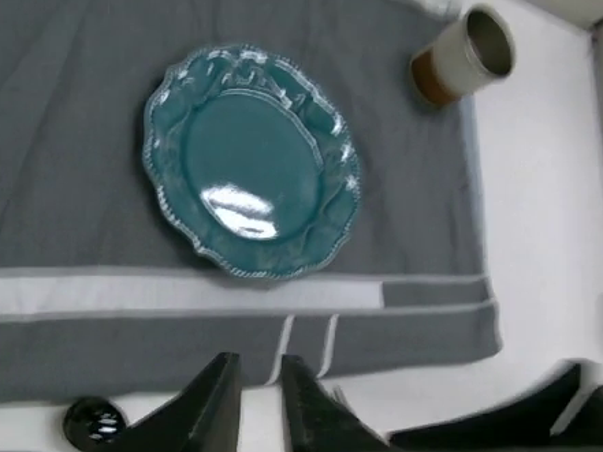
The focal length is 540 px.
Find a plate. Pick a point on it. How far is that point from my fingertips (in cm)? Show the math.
Where the fingertips would meet: at (257, 363), depth ~ 14.9 cm
Plate: at (250, 161), depth ~ 45.7 cm
Ahead = object depth - fingertip depth = 45.7 - 14.9 = 30.8 cm
Right of the fingertips ~ -1.8 cm
Down from the fingertips ~ -13.9 cm
Total distance = sqrt(ahead**2 + right**2 + down**2) = sqrt(30.8**2 + (-1.8)**2 + (-13.9)**2) = 33.8 cm
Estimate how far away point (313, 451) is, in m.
0.08
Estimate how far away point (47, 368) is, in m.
0.36
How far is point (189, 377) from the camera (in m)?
0.41
